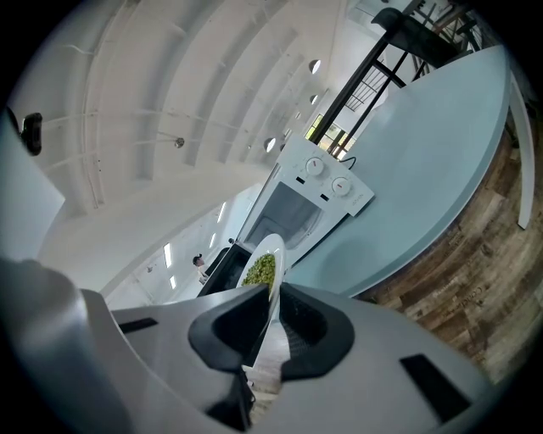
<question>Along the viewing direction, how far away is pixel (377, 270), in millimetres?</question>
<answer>Roughly 176 mm.</answer>
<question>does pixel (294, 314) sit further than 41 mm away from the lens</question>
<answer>Yes.</answer>
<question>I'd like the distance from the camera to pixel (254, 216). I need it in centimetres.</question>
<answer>41.0 cm or so.</answer>
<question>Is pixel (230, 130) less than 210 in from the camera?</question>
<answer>Yes.</answer>
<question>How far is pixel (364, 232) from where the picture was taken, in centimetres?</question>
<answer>Close to 25.7 cm.</answer>
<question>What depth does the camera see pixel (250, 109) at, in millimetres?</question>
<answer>Maybe 3443 mm.</answer>
